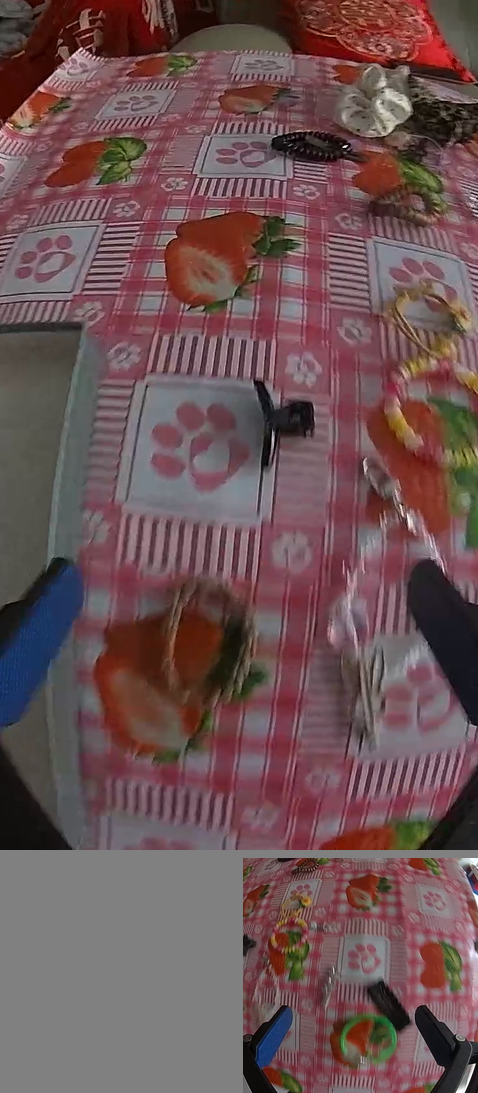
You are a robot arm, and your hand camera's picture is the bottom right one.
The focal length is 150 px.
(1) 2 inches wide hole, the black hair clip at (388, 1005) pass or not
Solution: Yes.
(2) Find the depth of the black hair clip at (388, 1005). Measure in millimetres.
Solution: 188
